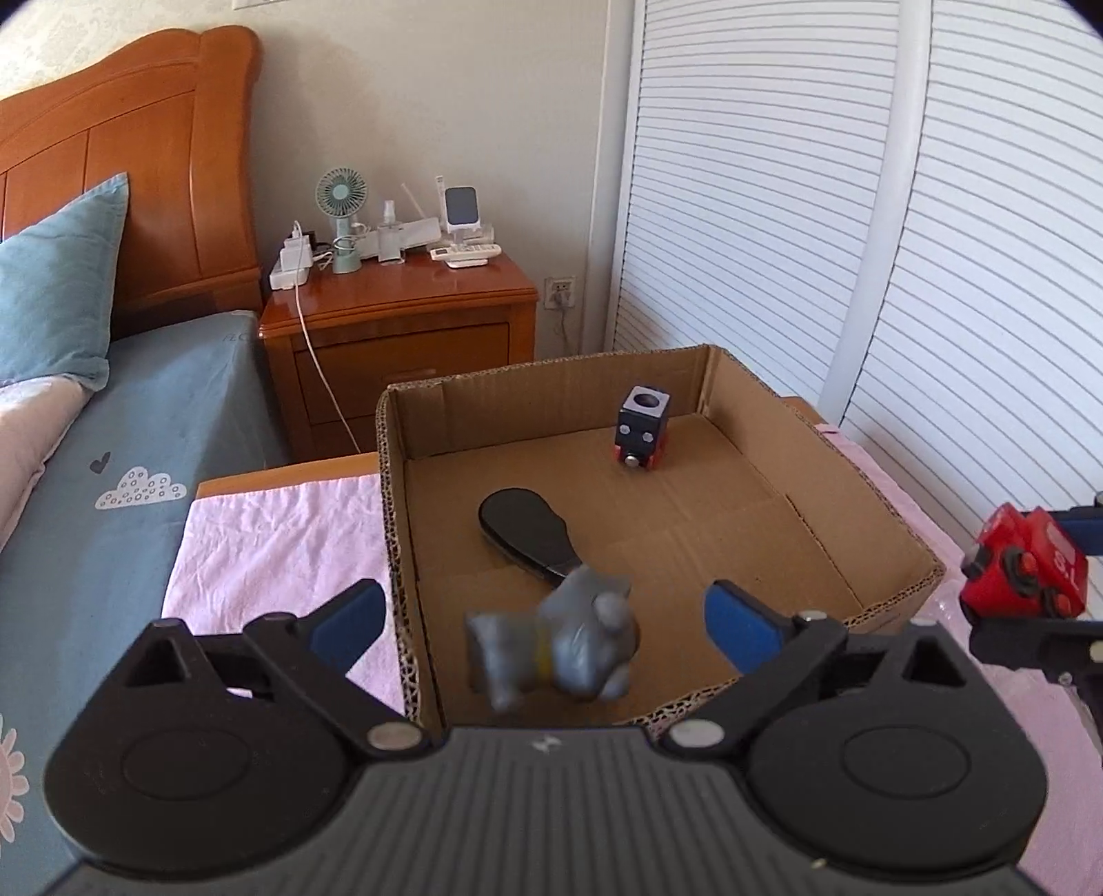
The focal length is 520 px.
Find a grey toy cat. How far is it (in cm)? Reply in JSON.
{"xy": [555, 648], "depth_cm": 19.9}
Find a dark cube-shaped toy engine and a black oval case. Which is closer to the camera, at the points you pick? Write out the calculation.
Dark cube-shaped toy engine: at (642, 431), depth ≈ 32.4 cm
Black oval case: at (528, 538), depth ≈ 27.6 cm
Comparison: 27.6 < 32.4
Closer to the camera: black oval case
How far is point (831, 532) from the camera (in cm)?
28.0
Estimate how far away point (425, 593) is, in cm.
26.0
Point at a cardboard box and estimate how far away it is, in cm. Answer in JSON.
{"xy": [890, 514], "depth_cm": 23.1}
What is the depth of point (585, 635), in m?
0.199
